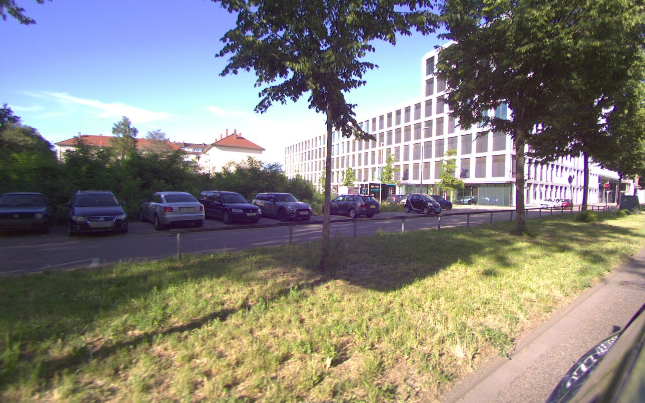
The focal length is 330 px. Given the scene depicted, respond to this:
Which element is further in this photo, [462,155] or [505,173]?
[462,155]

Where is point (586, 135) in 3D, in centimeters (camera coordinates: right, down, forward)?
(1479, -331, 1838)

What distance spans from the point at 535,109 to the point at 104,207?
1652cm

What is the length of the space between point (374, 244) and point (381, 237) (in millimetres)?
1615

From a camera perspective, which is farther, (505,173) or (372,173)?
(372,173)

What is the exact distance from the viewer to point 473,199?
1957 inches

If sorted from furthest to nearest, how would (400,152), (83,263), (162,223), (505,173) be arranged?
1. (400,152)
2. (505,173)
3. (162,223)
4. (83,263)

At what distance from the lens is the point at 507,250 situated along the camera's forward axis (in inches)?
329

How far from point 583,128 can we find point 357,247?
1629cm

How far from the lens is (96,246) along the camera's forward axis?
958 centimetres

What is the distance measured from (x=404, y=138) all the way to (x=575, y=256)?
5636 cm

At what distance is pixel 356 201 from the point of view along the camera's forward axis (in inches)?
815

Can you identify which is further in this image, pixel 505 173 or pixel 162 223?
pixel 505 173

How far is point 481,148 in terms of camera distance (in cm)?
4713

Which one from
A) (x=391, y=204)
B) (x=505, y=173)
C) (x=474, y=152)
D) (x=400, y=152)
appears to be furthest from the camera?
(x=400, y=152)

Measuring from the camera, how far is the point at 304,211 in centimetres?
1750

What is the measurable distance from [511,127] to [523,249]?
263 inches

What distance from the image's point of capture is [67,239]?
35.7 ft

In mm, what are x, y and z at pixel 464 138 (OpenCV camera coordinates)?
(21937, -8541, 50008)

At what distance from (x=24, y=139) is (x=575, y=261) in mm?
105441

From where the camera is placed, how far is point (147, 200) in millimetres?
15119

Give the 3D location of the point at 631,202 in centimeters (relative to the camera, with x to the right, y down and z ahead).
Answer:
(2688, 37, 2865)

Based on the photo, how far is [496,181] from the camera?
44870 millimetres
